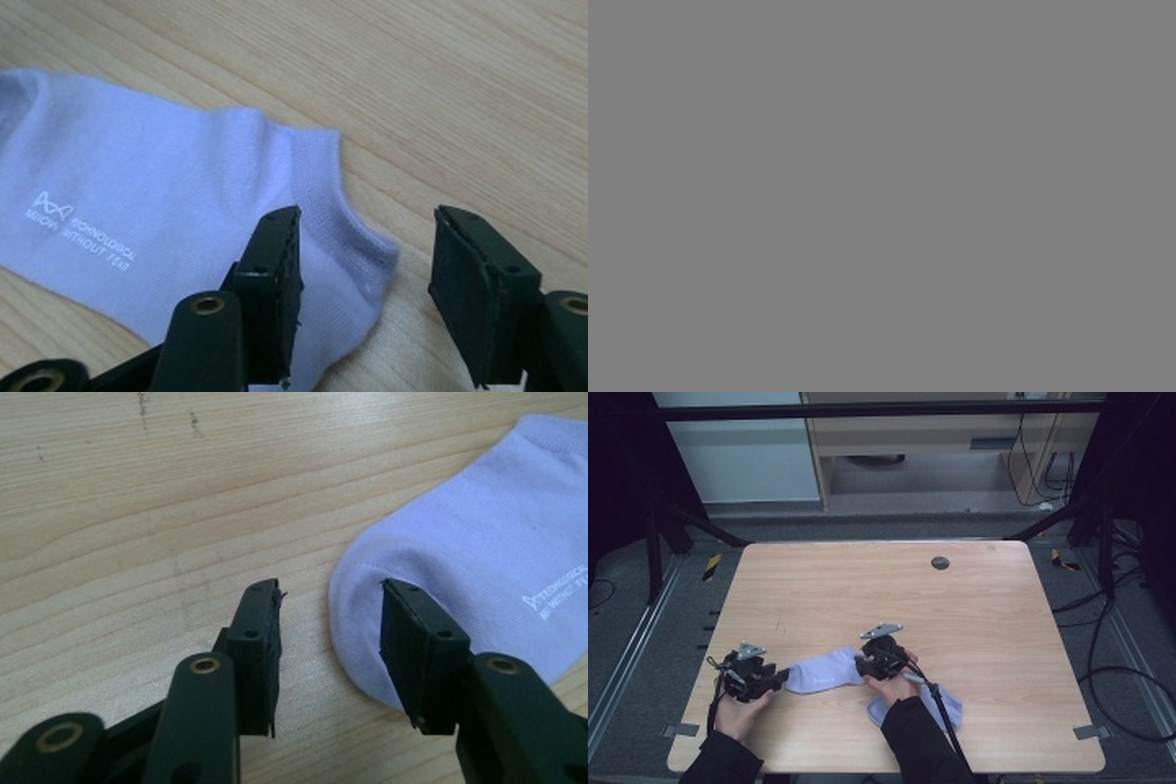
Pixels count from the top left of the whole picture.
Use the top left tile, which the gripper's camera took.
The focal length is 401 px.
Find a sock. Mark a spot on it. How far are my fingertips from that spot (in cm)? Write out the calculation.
Where the fingertips would meet: pixel (365, 236), depth: about 11.2 cm
Sock: pixel (131, 221), depth: about 13.6 cm
Forward = object depth - fingertip depth = 13.6 - 11.2 = 2.4 cm
Right of the fingertips: about -7.8 cm
Down from the fingertips: about -0.4 cm
Distance = sqrt(forward^2 + right^2 + down^2) = sqrt(2.4^2 + (-7.8)^2 + (-0.4)^2) = 8.2 cm
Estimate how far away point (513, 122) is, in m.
0.146
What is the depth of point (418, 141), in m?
0.146
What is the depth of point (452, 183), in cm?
13.6
